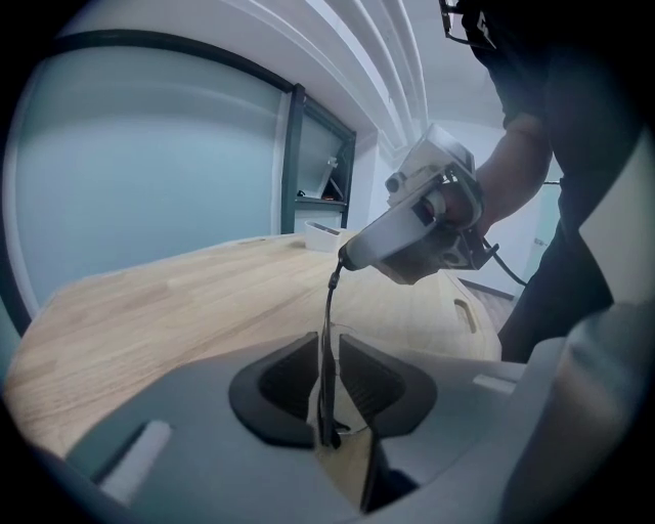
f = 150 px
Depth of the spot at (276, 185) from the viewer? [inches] 40.4in.
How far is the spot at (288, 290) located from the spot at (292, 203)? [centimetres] They're about 95.5cm apart.
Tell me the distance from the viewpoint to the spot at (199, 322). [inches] The depth is 6.5in.
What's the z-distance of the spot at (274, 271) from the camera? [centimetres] 34.6cm.
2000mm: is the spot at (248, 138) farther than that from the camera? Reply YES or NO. NO.
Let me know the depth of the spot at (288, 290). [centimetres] Maybe 27.8cm.
